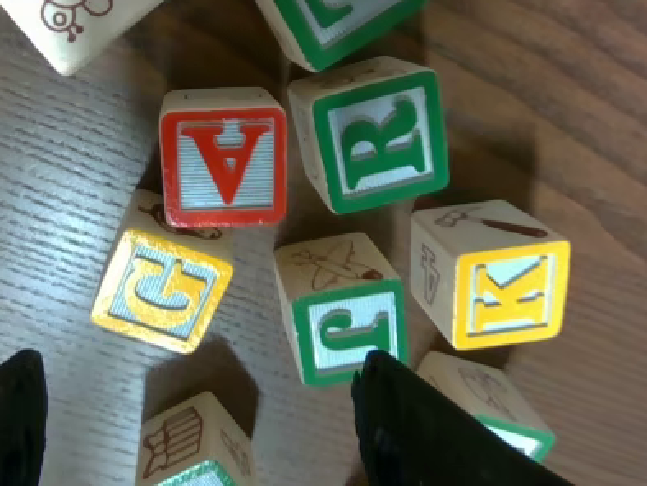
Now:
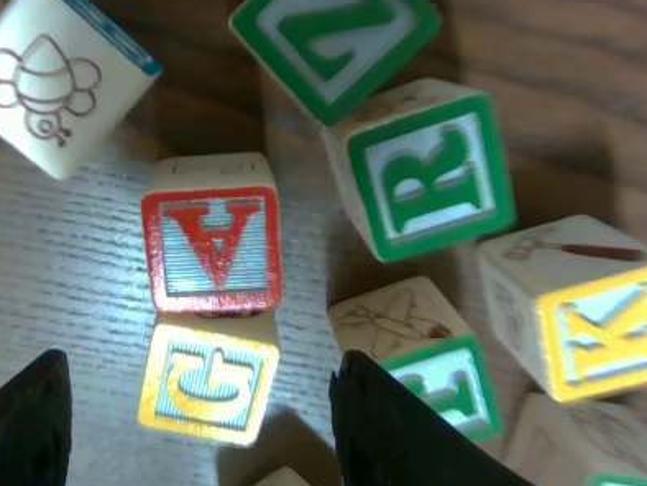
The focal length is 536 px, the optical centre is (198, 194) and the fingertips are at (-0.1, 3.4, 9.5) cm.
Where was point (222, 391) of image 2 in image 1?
[174, 300]
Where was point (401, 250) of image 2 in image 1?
[352, 204]
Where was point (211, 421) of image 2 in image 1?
[157, 327]
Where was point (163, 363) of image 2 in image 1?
[125, 266]
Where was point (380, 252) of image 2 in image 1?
[333, 204]
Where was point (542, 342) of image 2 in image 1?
[454, 296]
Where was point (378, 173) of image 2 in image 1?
[337, 134]
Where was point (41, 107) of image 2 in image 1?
[60, 0]
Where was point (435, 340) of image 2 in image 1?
[368, 281]
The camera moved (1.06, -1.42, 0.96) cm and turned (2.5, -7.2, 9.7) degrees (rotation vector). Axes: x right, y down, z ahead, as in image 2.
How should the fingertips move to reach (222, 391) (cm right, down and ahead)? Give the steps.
In image 1: (174, 300)
Lens distortion: small
Corrected for the turn = (174, 300) rotated by (-2.5, 7.2, -9.7) degrees = (262, 322)
Disparity in y = 322 - 391 = -69 px
Pixels from centre = 322 - 194 = 128 px
Depth = (focal length × move down - pixels from centre × move ahead) / disparity = (536 × (-1.42) - 128 × 0.96) / (-69) = (-761.12 - 122.88) / (-69) = -884 / (-69) = 12.8 cm
Right of the camera = (x - centre x) × depth / focal length = (222 - 198) × 12.8 / 536 = 0.6 cm
Down from the camera = (y - centre y) × depth / focal length = (391 - 194) × 12.8 / 536 = 4.7 cm
Offset = (right, down, depth) - fingertips = (0.6, 4.7, 12.8) - (-0.1, 3.4, 9.5) = (0.7, 1.3, 3.3) cm
Would closing now pinch that exact spot? no
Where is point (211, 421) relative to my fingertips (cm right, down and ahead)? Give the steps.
In image 1: (157, 327)
Lens distortion: small
Corrected for the turn = (157, 327) rotated by (-2.5, 7.2, -9.7) degrees = (249, 352)
Disparity in y = 352 - 421 = -69 px
Pixels from centre = 352 - 194 = 158 px
Depth = (focal length × move down - pixels from centre × move ahead) / disparity = (536 × (-1.42) - 158 × 0.96) / (-69) = (-761.12 - 151.68) / (-69) = -912.8 / (-69) = 13.2 cm
Right of the camera = (x - centre x) × depth / focal length = (211 - 198) × 13.2 / 536 = 0.3 cm
Down from the camera = (y - centre y) × depth / focal length = (421 - 194) × 13.2 / 536 = 5.6 cm
Offset = (right, down, depth) - fingertips = (0.3, 5.6, 13.2) - (-0.1, 3.4, 9.5) = (0.4, 2.2, 3.7) cm
Would closing now pinch that exact spot? no
